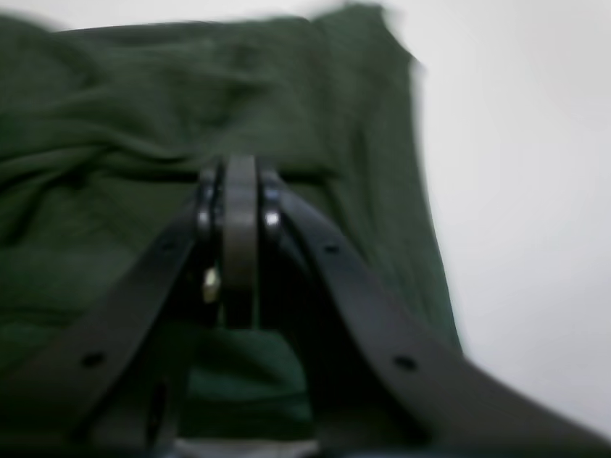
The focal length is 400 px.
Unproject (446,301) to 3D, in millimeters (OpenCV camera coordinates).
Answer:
(70, 36, 215)

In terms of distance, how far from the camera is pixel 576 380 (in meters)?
0.223

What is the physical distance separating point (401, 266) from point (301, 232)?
0.439 feet

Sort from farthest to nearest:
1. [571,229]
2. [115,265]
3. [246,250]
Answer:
[571,229] > [115,265] > [246,250]

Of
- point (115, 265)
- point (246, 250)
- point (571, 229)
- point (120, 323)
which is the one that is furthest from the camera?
point (571, 229)

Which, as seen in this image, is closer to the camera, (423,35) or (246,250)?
(246,250)

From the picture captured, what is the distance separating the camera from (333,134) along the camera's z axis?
0.684ft

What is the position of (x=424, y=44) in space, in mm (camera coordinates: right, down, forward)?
(60, -95, 212)

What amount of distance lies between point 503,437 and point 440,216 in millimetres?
174

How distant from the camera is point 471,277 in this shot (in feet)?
0.713

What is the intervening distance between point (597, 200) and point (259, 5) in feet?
0.652

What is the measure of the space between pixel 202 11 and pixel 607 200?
229mm

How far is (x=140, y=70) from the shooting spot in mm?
181

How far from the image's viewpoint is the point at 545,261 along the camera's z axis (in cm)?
22.0

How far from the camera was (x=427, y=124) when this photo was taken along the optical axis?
0.214 m

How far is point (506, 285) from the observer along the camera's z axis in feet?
0.718

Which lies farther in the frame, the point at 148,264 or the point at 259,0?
the point at 259,0

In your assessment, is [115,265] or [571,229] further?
[571,229]

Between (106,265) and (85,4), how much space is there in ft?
0.479

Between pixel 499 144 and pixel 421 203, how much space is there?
0.162 ft

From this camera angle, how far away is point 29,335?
0.503ft

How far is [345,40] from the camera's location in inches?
8.29

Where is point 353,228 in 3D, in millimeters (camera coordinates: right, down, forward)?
(23, 0, 211)
